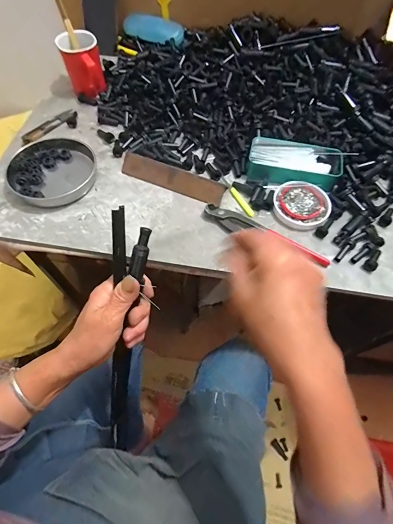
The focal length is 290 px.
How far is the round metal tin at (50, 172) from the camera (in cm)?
49.1
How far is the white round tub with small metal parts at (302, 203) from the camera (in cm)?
48.4
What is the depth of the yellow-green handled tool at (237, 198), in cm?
49.0
